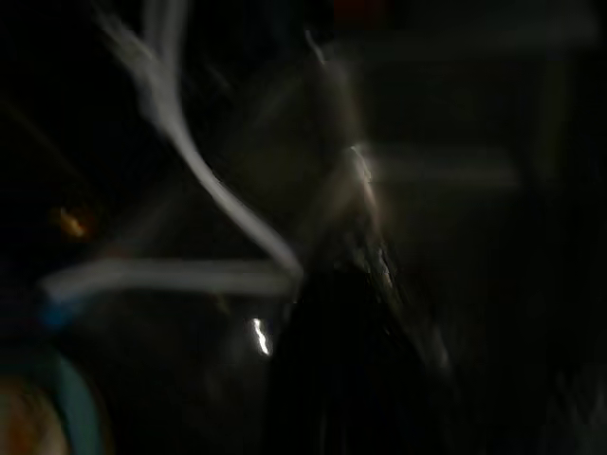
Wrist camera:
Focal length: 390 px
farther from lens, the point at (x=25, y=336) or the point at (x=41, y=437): the point at (x=25, y=336)
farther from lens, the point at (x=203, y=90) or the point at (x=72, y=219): the point at (x=203, y=90)
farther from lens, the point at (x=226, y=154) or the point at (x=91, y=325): the point at (x=226, y=154)
